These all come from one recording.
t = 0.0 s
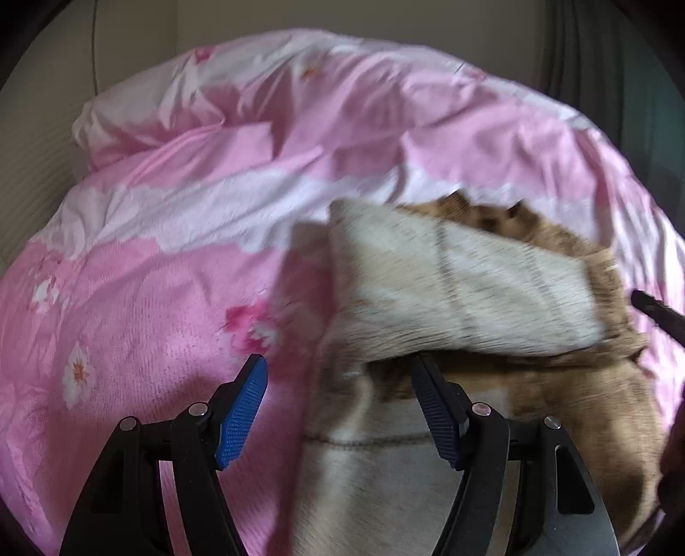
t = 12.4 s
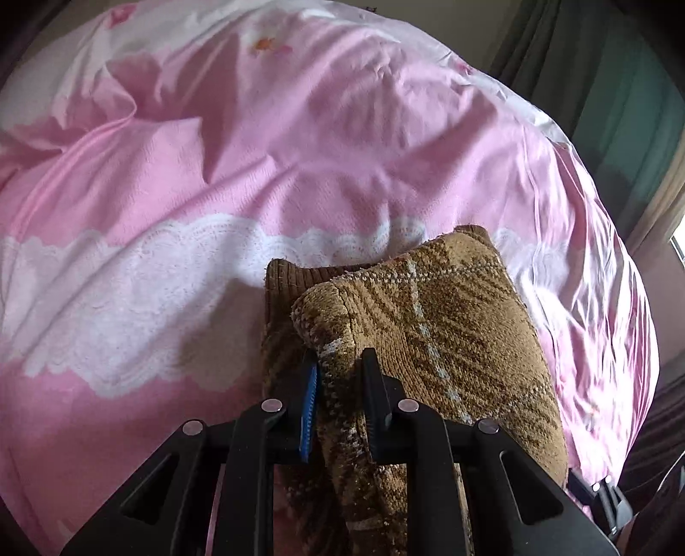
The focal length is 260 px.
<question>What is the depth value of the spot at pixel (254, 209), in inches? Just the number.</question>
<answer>7.9</answer>
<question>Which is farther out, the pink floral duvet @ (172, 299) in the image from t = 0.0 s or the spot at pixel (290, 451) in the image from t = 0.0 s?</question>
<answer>pink floral duvet @ (172, 299) in the image from t = 0.0 s</answer>
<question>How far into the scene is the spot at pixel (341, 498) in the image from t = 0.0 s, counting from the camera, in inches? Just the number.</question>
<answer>3.7</answer>
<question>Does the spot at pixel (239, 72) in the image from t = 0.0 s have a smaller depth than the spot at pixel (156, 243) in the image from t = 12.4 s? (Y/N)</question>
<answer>N.</answer>
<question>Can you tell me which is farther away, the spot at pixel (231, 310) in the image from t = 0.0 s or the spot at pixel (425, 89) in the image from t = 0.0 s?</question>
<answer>spot at pixel (425, 89) in the image from t = 0.0 s</answer>
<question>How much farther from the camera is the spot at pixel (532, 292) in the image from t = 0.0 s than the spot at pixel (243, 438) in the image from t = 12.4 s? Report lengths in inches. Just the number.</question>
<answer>4.1</answer>
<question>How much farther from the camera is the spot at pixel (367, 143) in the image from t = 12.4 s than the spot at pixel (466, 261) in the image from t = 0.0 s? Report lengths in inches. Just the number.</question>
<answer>2.0</answer>
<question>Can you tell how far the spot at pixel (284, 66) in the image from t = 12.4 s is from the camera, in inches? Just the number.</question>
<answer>7.1</answer>
